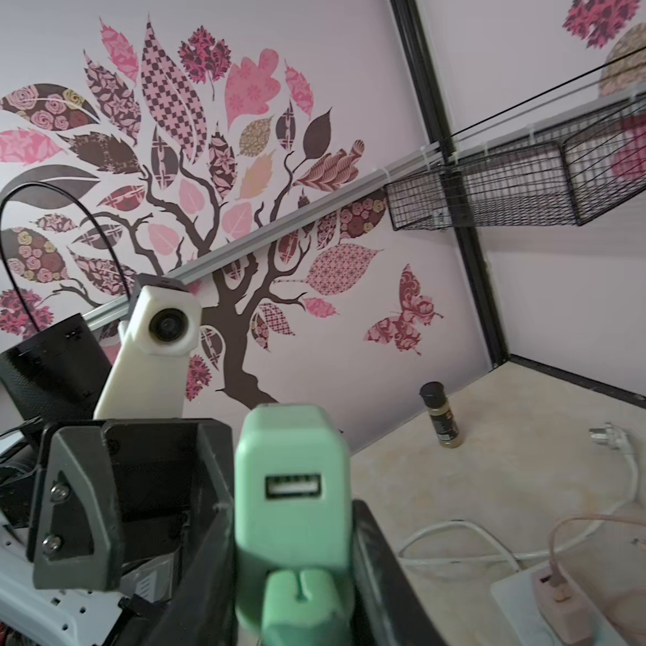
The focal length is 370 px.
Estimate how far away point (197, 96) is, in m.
0.615
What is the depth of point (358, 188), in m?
0.693
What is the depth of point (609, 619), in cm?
36.1
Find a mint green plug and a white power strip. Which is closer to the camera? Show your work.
Mint green plug: at (292, 453), depth ≈ 8.1 cm
White power strip: at (514, 596), depth ≈ 38.3 cm
Depths: 8.1 < 38.3
Closer to the camera: mint green plug
